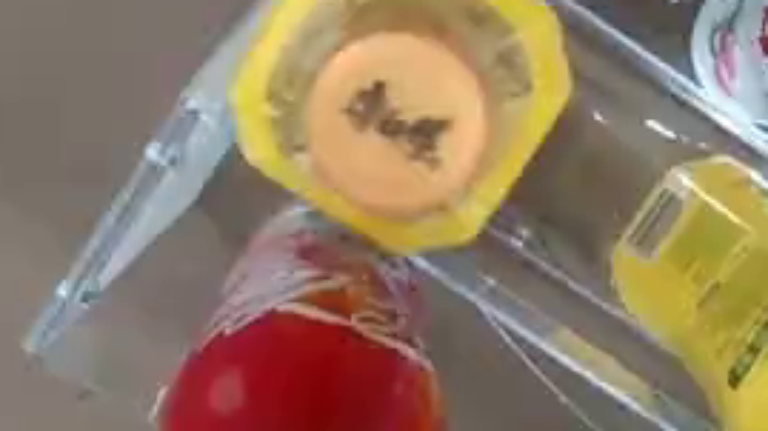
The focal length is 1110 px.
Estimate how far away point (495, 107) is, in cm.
17.1
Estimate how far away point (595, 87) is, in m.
0.469
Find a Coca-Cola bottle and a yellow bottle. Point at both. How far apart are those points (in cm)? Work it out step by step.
Coca-Cola bottle: at (298, 423), depth ≈ 16.8 cm
Yellow bottle: at (401, 87), depth ≈ 16.7 cm
Offset across the image ≈ 5.3 cm
Depth offset = 16.8 − 16.7 = 0.1 cm
Distance = √(offset across the image² + depth offset²) = √(5.3² + 0.1²) = 5.3 cm
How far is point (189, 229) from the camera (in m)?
0.492
